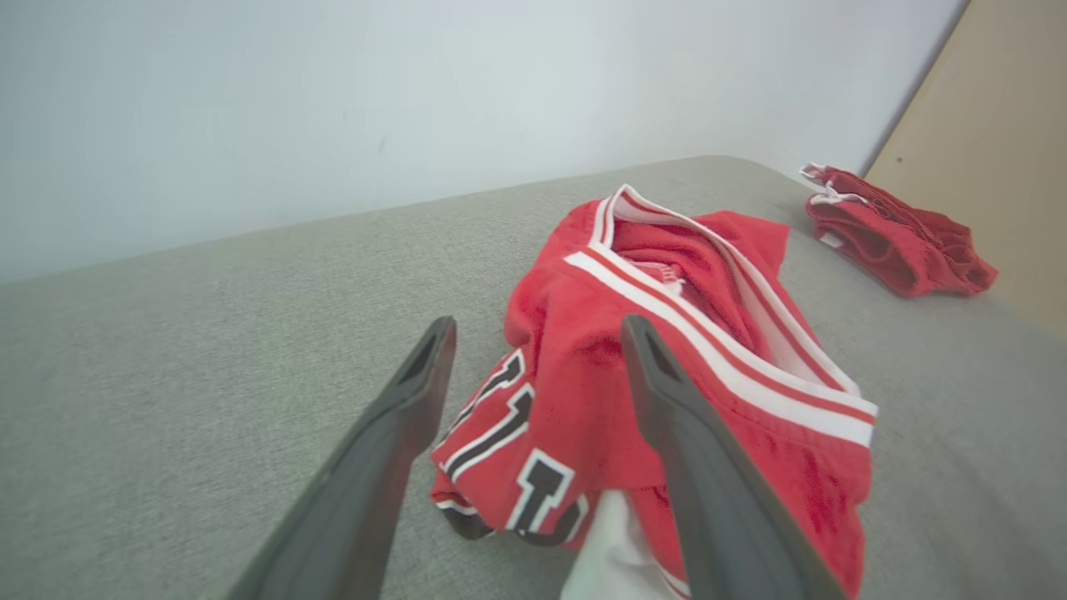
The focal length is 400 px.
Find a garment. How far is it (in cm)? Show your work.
Location: (905, 242)
Edges: (875, 274), (907, 205)
Apparent size = √((907 − 875)² + (274 − 205)²) = 76 px
Physical size ≈ 6.3 cm
Distance = focal length × physical size ÷ apparent size = 400 × 6.3 ÷ 76 = 33.2 cm
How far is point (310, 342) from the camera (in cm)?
21.9
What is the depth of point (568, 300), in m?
0.15
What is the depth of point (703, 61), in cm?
61.8
